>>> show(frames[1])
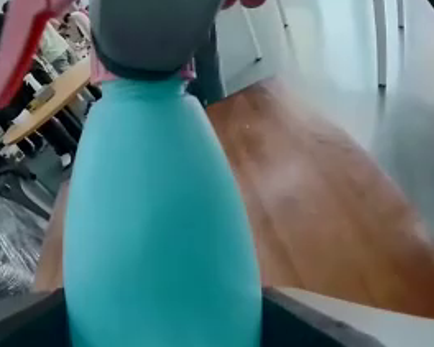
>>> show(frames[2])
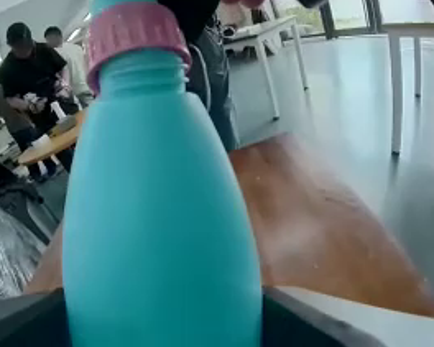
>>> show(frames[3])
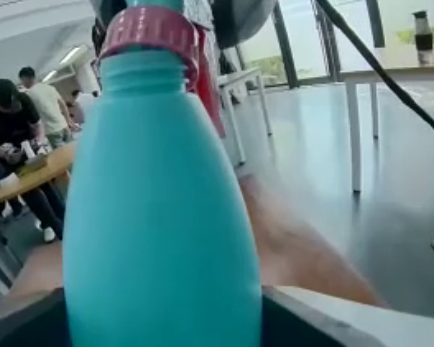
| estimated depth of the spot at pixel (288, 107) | 11.2 feet. |
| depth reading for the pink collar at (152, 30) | 0.3 feet. |
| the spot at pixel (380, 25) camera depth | 10.2 feet. |
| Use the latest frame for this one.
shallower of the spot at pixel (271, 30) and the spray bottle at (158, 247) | The spray bottle at (158, 247). |
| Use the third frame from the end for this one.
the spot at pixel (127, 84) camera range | 0.2 feet. |
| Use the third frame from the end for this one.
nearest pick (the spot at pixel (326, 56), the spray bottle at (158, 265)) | The spray bottle at (158, 265). |
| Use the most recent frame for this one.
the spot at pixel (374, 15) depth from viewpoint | 10.1 feet. |
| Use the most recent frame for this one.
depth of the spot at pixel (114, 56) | 0.3 feet. |
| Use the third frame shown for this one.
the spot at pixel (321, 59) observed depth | 12.9 feet. |
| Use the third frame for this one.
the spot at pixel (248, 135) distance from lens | 9.4 feet. |
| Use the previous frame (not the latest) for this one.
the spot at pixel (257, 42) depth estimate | 6.0 feet. |
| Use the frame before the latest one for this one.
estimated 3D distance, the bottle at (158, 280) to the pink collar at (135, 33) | 0.2 feet. |
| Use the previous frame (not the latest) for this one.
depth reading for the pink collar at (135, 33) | 0.2 feet. |
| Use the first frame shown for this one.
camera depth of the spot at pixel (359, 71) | 4.9 feet. |
